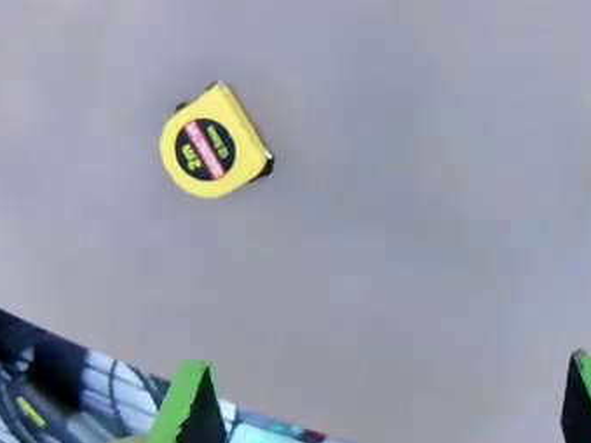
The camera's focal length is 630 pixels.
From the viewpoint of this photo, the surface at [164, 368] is forty-six centimetres away.
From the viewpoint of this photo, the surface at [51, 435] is sixty-two centimetres away.
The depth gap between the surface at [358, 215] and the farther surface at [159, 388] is twenty-two centimetres.
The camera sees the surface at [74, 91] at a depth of forty centimetres.
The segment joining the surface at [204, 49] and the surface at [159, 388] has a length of thirty-seven centimetres.
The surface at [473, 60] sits thirty-seven centimetres from the camera.
